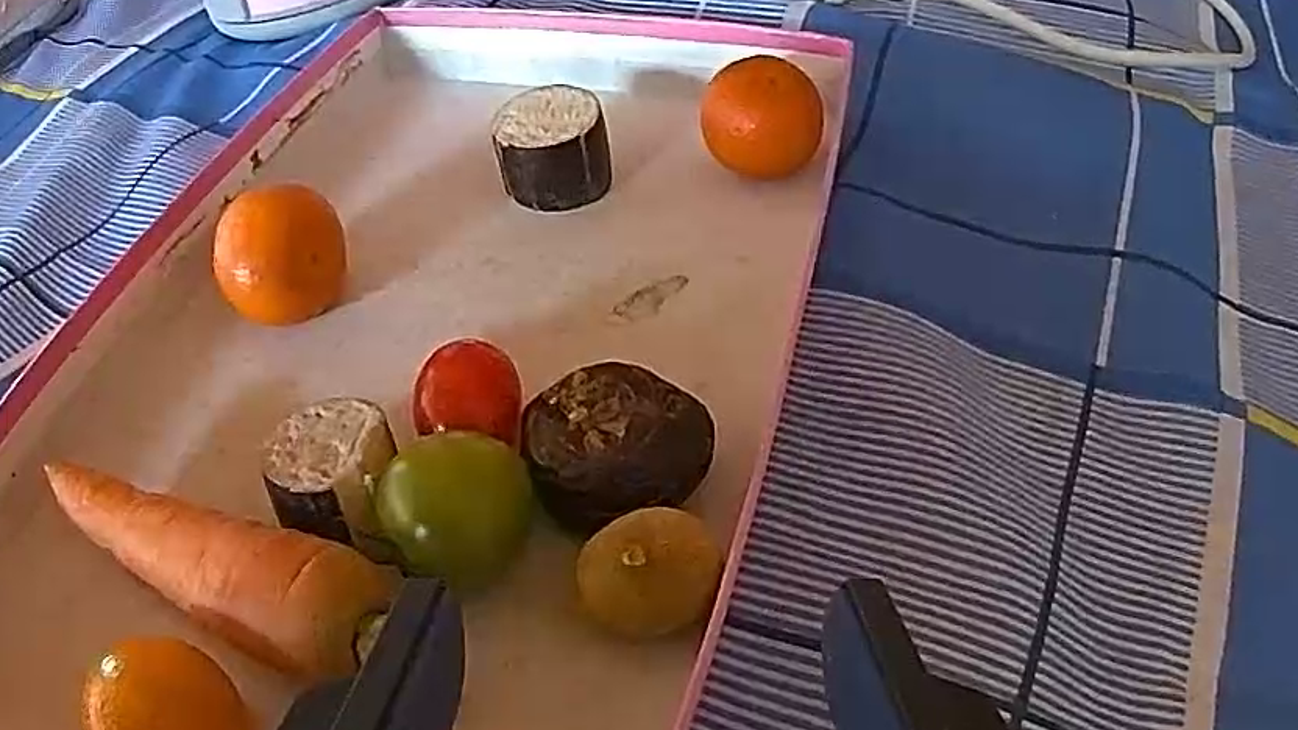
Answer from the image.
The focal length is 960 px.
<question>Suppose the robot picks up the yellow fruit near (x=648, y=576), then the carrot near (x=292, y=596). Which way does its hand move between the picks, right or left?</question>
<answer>Left.</answer>
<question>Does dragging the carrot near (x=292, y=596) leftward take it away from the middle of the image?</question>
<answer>Yes.</answer>
